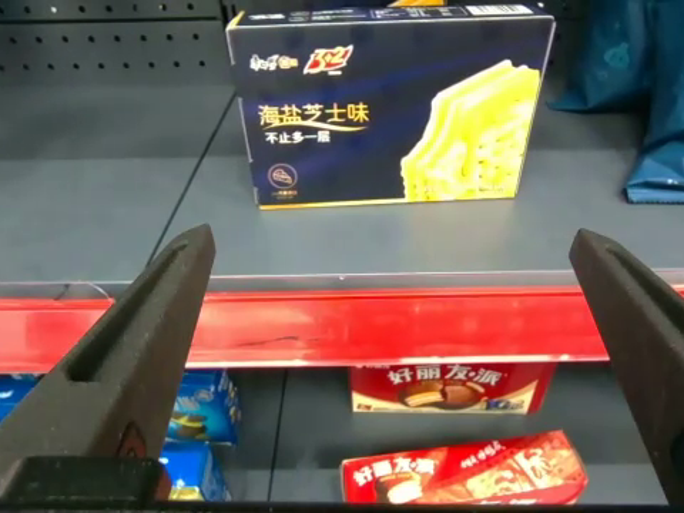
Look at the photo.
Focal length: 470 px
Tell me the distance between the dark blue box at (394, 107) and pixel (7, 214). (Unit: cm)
24.7 cm
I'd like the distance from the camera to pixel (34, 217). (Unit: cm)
29.6 cm
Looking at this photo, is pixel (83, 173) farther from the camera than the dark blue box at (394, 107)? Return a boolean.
true
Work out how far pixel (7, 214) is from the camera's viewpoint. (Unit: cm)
30.1 cm
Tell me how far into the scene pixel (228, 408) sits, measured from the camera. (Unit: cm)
60.5 cm
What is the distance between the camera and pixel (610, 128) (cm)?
36.8 cm
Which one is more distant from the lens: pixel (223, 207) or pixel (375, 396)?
pixel (375, 396)
